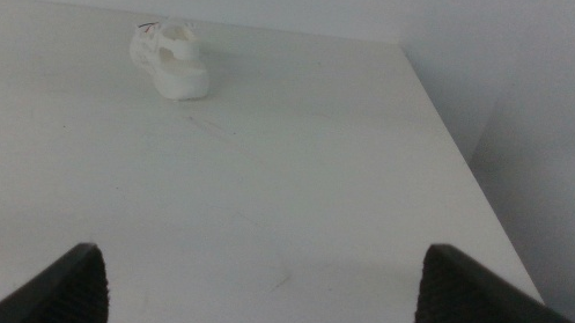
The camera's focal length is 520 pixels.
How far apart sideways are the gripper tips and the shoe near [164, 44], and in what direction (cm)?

left by 7.2

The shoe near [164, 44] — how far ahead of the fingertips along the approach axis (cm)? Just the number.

36.5

